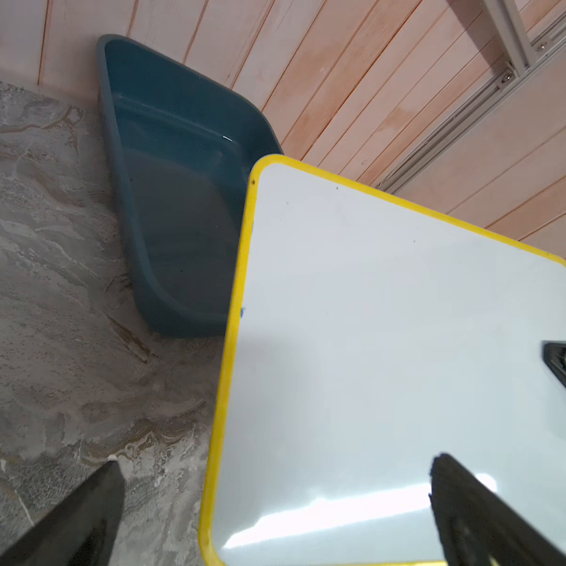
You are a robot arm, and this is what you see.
Moving the box at <175, 196> horizontally to reach the board at <395, 342>: right or left? -> right
The box at <175, 196> doesn't move, so does the board at <395, 342> have to travel farther from the camera or closer to the camera to get to it? -> farther
Judging by the image, which way, down or up, should the board at <395, 342> go to reach the box at <175, 196>? -> up
